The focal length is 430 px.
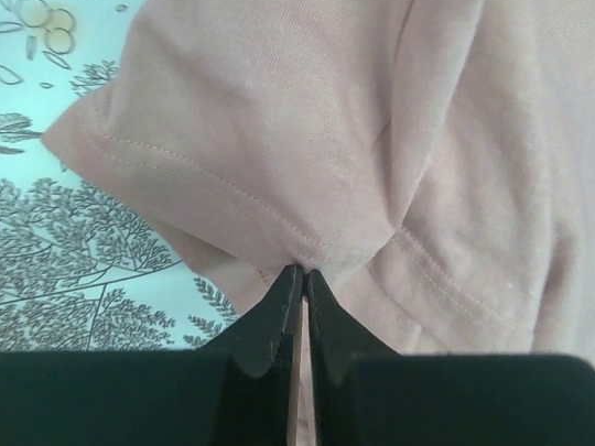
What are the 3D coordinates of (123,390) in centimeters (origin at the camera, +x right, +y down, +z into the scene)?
(-1.2, 1.2, 3.1)

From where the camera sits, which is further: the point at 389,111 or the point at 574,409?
the point at 389,111

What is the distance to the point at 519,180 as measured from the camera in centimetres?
13.4

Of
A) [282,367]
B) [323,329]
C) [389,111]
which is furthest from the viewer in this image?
[389,111]

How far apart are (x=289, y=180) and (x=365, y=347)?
7.2cm

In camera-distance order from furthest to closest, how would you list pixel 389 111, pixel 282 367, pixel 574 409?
pixel 389 111 > pixel 282 367 > pixel 574 409

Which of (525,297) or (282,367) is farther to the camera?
(525,297)

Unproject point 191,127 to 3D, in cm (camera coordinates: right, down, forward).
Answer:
(-3.4, -3.1, 14.1)

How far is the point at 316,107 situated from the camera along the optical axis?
0.426ft

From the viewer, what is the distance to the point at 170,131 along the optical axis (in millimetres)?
143

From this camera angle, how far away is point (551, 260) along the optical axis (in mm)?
150

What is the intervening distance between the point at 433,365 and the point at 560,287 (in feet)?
0.492

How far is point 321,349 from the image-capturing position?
79 millimetres

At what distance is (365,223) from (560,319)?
0.086 m

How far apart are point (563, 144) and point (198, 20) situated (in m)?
0.122

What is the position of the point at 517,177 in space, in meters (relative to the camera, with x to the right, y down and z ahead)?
(0.069, -0.014, 0.134)

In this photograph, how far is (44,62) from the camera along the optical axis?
13.9 centimetres

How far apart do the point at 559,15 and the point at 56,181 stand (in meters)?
0.181

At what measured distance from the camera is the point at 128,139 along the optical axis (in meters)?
0.147

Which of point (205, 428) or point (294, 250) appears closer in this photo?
point (205, 428)

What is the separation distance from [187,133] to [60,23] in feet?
0.165

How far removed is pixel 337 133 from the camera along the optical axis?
0.133m

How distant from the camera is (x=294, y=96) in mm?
128
